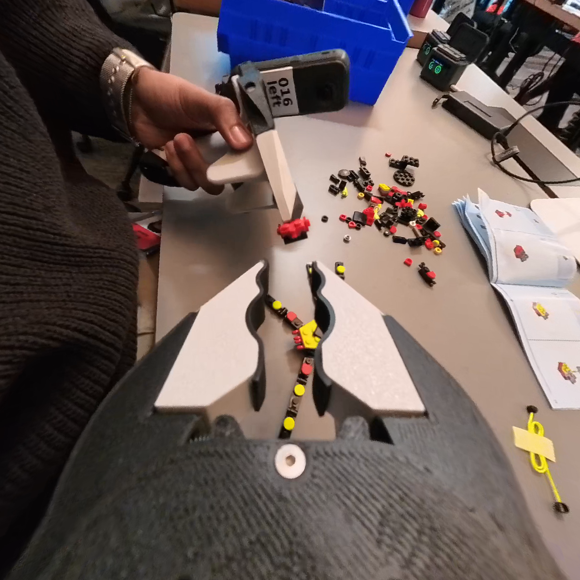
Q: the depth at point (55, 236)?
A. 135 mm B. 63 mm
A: A. 135 mm
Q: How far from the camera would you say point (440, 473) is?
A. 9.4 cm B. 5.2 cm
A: B. 5.2 cm
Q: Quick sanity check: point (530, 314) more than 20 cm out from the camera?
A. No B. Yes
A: B. Yes
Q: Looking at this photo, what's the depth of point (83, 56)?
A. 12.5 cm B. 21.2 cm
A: B. 21.2 cm
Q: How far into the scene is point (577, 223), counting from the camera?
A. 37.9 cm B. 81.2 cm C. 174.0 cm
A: A. 37.9 cm
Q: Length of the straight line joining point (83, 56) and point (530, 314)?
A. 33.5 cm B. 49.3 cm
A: B. 49.3 cm
